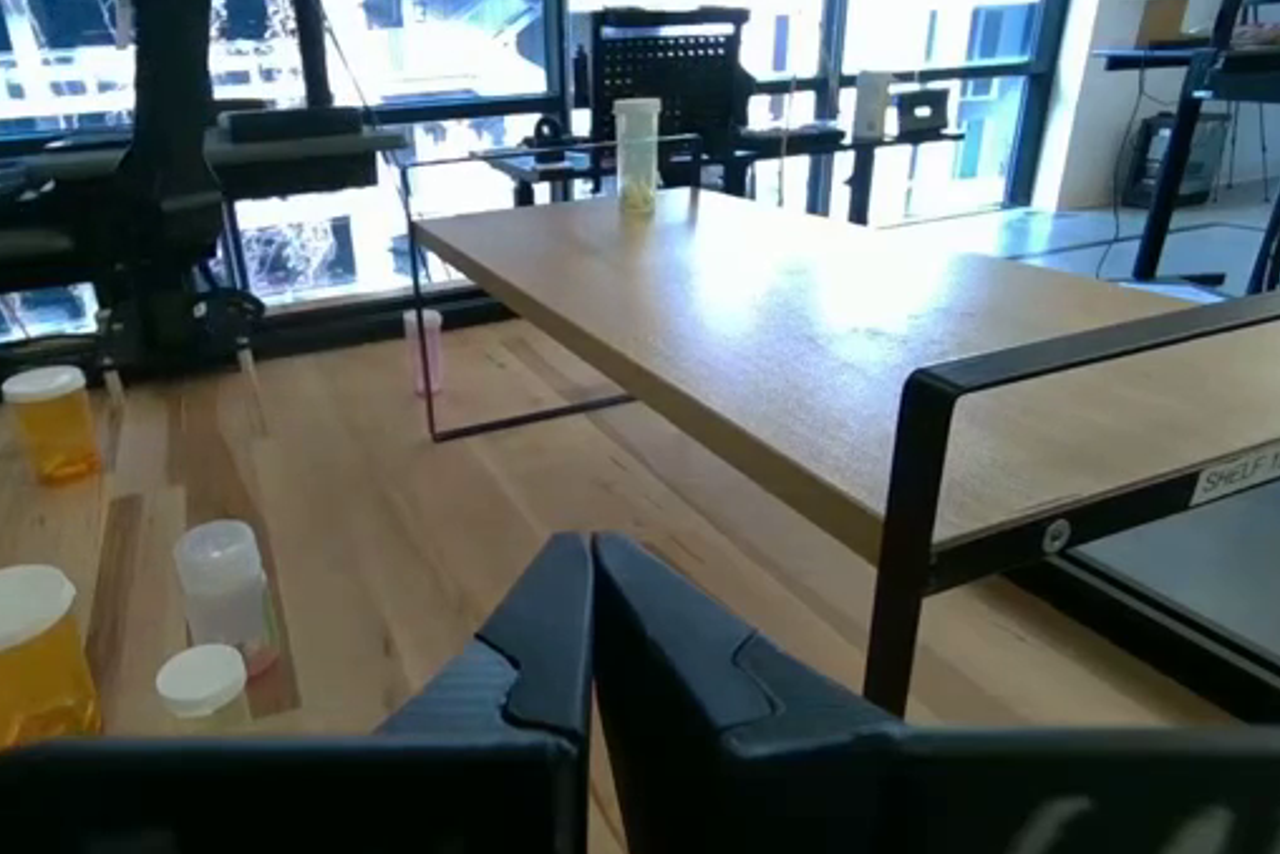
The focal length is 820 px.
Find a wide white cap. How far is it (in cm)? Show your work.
Location: (215, 550)
Opposite edges: (178, 562), (258, 550)
Size in the image = sqrt((258 - 178)^2 + (562 - 550)^2) = 81 px
Physical size ≈ 3.1 cm
Depth = focal length * physical size / size in the image = 820 * 3.1 / 81 = 31.4 cm
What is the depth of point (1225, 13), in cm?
272.3
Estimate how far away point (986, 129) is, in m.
4.095
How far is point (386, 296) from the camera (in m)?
0.823
